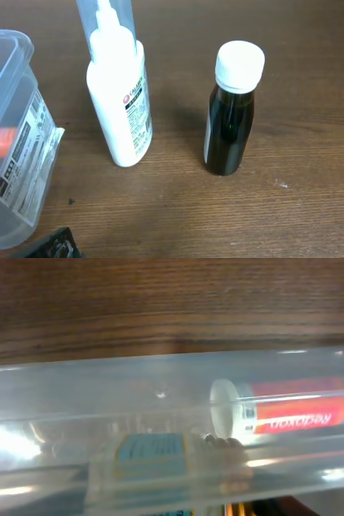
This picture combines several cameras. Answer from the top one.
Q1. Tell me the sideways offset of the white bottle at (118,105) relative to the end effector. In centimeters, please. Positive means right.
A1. -5.6

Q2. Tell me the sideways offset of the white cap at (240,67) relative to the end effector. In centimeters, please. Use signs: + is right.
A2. +2.3

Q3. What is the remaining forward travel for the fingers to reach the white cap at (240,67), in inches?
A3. 3.7

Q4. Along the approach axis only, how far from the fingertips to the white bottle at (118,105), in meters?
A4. 0.101

